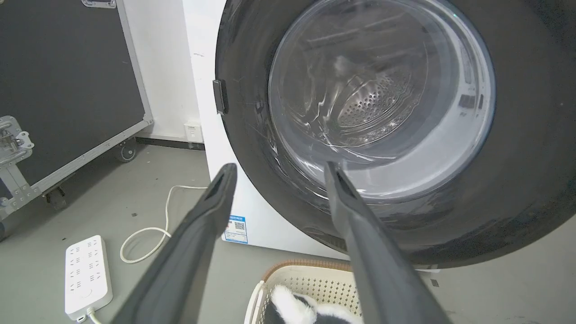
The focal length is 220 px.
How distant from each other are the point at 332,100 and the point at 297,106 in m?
0.07

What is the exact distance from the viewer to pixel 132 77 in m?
0.98

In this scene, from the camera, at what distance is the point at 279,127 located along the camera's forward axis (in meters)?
0.44

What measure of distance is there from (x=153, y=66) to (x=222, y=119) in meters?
0.83

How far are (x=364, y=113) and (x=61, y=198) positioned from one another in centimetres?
107.4

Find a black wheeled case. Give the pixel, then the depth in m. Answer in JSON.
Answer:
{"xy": [59, 90], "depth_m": 0.686}

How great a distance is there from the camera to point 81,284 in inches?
20.71

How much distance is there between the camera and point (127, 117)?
0.98m

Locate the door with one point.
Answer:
[517, 180]

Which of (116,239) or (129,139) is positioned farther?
(129,139)

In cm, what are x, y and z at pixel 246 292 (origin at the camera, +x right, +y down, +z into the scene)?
(-10.0, 34.1, 54.6)

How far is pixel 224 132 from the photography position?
1.486ft

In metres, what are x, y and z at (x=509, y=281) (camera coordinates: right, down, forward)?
(0.617, 0.346, 0.565)

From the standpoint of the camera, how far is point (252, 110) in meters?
0.40

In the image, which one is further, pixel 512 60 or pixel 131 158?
pixel 131 158

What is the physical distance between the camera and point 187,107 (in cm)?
106.8

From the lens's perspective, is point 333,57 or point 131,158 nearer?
point 333,57

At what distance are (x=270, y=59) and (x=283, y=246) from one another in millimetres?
482

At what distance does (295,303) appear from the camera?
0.39 metres
